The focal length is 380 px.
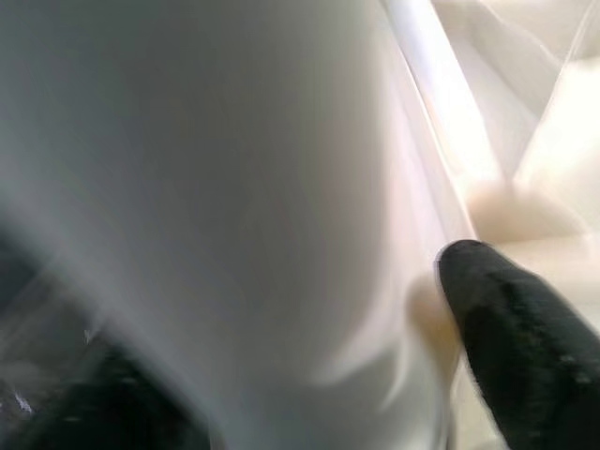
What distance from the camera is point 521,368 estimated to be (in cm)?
6.2

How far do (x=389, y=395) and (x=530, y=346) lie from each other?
28 millimetres

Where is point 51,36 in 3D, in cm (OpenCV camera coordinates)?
(-5.7, -4.2, 8.6)

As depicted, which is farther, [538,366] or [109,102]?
[109,102]

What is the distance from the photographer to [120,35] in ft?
0.30

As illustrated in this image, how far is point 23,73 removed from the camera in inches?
3.29

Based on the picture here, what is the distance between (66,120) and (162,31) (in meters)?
0.04

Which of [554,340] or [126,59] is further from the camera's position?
[126,59]

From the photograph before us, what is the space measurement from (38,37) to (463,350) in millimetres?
115

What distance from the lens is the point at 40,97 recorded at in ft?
0.28

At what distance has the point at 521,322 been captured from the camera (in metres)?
0.06

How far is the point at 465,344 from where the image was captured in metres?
0.07

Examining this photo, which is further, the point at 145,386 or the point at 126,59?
the point at 126,59

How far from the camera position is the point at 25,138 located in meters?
0.09

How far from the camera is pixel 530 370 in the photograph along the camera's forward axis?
61 millimetres

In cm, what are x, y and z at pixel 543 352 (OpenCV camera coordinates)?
(3.9, 2.1, 6.0)

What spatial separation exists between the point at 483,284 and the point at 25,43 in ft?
0.36

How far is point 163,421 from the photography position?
0.07 m

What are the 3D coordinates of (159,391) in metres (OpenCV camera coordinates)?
(-0.024, 0.028, 0.063)
